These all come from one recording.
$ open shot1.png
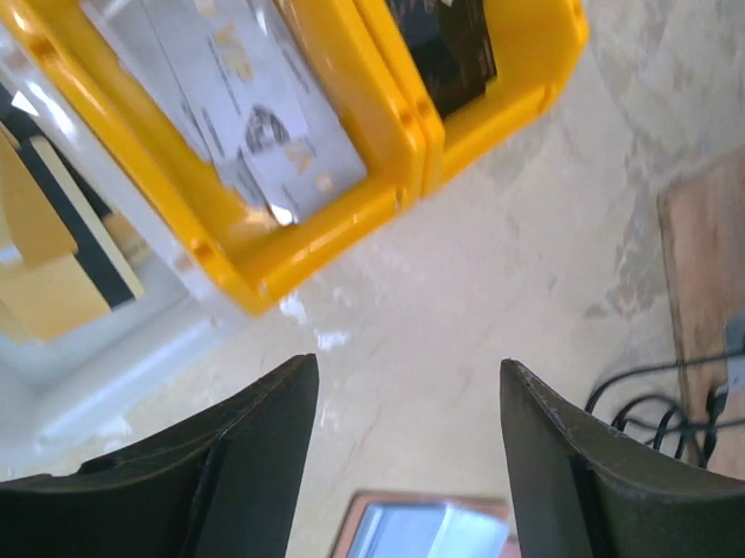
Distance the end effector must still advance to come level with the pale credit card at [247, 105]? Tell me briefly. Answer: That'd be 16.7 cm.
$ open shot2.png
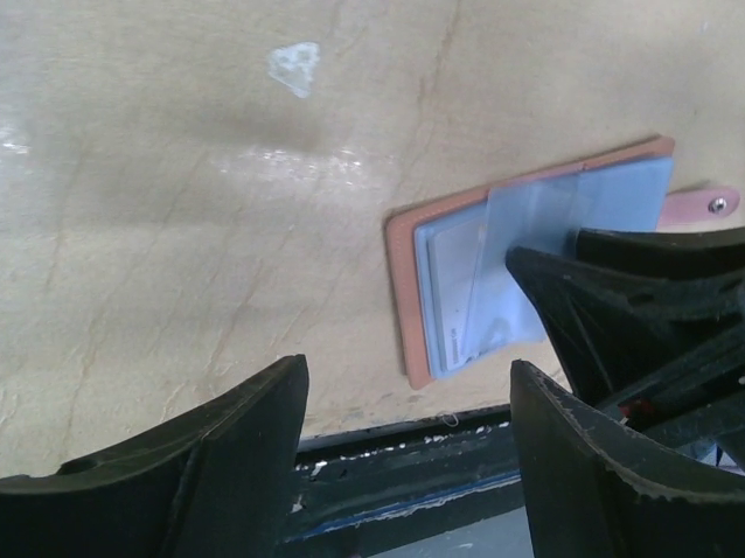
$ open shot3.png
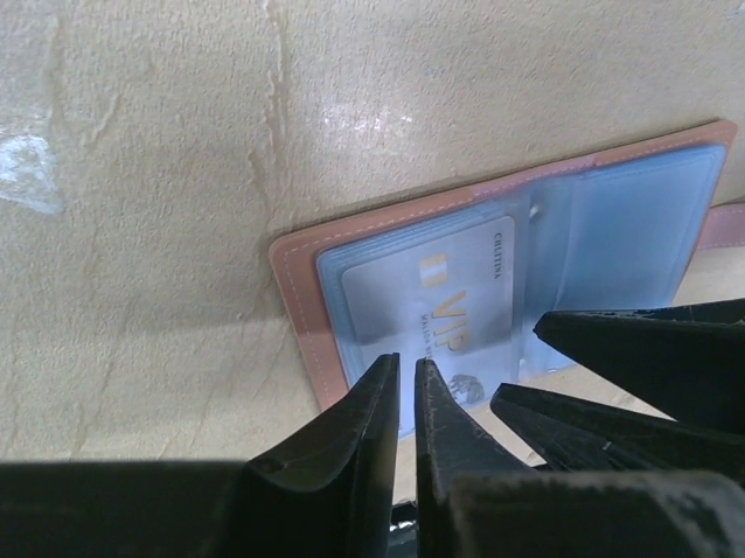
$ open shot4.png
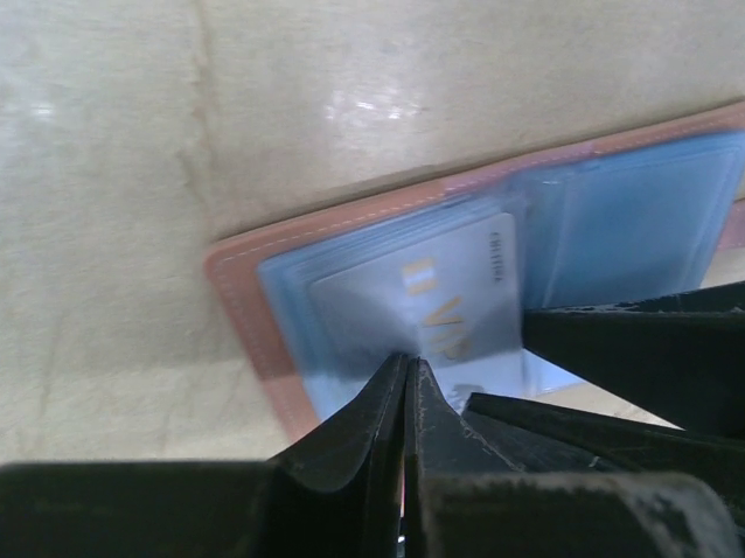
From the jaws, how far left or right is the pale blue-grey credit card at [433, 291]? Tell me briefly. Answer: Looks like 0.8 cm right.
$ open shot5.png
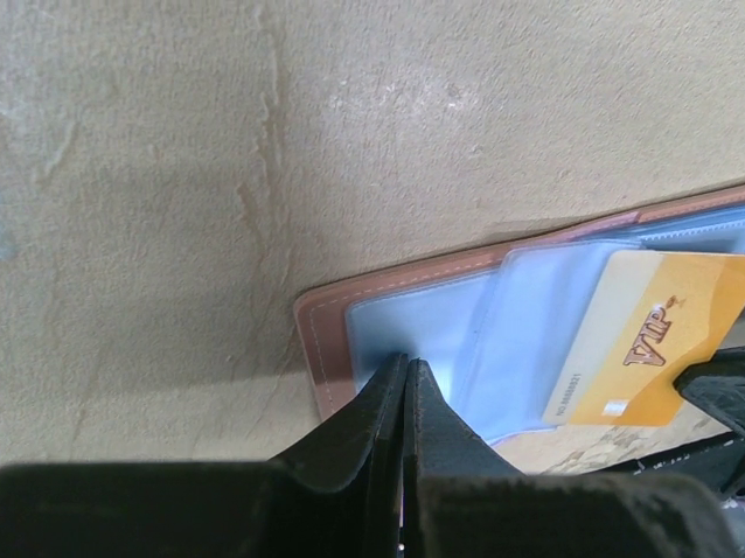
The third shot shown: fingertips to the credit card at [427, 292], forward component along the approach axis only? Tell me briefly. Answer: About 2.4 cm, forward only.
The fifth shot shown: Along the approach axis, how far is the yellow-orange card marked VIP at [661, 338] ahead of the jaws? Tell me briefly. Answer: 2.0 cm from the fingertips.
